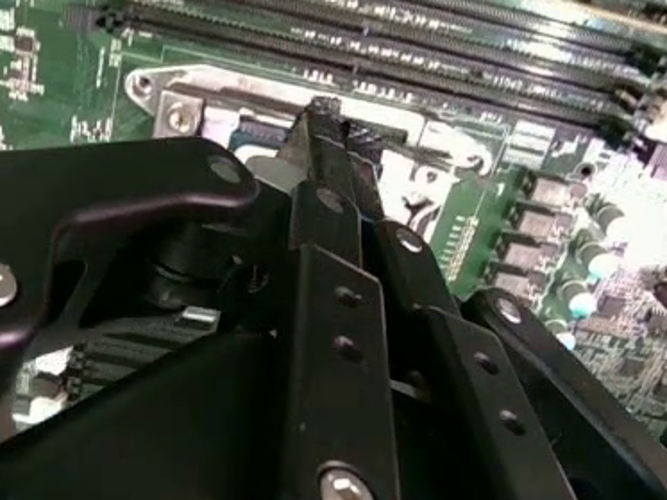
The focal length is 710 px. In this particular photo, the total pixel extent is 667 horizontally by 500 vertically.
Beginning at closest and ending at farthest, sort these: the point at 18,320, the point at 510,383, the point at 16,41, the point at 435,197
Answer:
1. the point at 18,320
2. the point at 510,383
3. the point at 16,41
4. the point at 435,197

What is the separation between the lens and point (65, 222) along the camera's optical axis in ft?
0.272

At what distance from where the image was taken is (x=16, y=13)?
0.570 ft

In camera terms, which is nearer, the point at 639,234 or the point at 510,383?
the point at 510,383

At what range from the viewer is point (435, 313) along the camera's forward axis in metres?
0.103

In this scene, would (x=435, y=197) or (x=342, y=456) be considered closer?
(x=342, y=456)

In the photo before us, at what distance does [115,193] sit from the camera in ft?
0.302

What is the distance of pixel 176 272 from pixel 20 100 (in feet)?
0.361

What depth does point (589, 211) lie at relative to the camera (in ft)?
0.699

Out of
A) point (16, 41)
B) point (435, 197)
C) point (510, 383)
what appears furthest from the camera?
point (435, 197)

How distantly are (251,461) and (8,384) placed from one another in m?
0.026

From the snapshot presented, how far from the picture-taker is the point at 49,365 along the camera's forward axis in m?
0.209

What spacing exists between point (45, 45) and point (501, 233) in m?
0.139

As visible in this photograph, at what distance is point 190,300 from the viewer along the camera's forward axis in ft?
0.352

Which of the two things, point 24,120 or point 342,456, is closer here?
point 342,456

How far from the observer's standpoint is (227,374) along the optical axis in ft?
0.266

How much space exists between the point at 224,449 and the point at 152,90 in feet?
0.441

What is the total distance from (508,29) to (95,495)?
6.20 inches

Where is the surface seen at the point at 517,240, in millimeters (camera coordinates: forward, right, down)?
(210, 53, -3)

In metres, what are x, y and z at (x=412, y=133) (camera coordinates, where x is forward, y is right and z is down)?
(0.196, 0.021, -0.032)

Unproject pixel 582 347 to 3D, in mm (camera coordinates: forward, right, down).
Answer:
(238, 79, 31)

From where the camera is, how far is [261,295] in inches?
3.98
